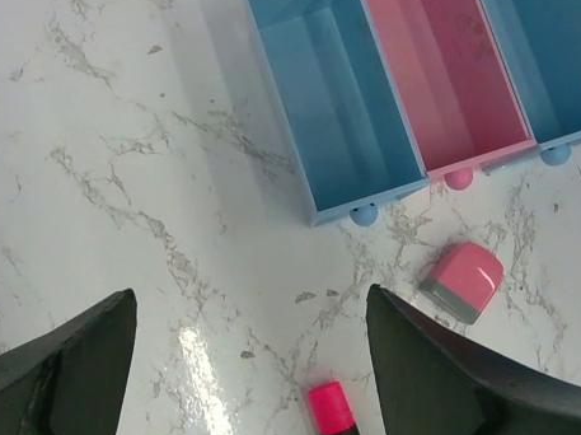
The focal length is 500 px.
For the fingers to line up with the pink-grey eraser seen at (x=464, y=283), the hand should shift 15.5 centimeters to the right.
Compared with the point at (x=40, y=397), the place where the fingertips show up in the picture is higher.
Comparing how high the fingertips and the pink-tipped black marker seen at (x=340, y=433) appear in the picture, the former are higher.
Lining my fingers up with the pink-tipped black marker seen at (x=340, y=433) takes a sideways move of 6.3 centimeters to the right.
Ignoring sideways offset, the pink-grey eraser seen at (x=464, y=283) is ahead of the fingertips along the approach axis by 12.5 centimeters.
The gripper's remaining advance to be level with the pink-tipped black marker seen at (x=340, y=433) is 3.9 centimeters.
